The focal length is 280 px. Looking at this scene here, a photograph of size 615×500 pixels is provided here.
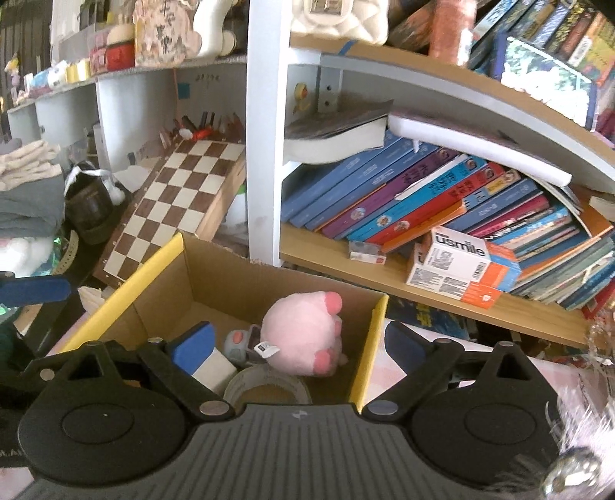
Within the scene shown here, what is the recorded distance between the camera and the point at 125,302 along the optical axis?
24.3 centimetres

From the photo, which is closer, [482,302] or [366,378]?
[366,378]

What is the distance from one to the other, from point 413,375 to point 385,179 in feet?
1.119

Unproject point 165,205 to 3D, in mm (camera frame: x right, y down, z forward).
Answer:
(-188, -71, 374)

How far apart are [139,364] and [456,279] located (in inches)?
14.87

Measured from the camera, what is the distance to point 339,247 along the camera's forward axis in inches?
17.04

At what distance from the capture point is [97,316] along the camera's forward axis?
20.9 centimetres

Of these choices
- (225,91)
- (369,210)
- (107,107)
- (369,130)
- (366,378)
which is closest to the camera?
(366,378)

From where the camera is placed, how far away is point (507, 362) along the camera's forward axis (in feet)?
0.231

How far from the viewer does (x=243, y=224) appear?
0.488 m

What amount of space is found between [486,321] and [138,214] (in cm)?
53.7

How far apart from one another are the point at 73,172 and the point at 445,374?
0.525m

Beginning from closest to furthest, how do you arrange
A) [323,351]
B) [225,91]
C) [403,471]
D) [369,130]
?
[403,471]
[323,351]
[369,130]
[225,91]

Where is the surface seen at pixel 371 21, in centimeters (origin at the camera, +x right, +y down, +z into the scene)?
(7.2, -23.0, 20.5)

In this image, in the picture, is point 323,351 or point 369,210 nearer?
point 323,351

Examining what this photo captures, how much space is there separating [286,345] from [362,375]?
6.9cm

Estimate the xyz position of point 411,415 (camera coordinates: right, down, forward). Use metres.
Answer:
(0.026, 0.036, 0.054)

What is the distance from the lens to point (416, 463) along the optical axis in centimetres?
3.7

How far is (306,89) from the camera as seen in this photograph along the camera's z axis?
421 mm

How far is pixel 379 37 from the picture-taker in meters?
0.215

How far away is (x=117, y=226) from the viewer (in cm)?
37.3

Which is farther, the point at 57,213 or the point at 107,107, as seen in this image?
the point at 107,107

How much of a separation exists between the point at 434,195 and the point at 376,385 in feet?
0.836
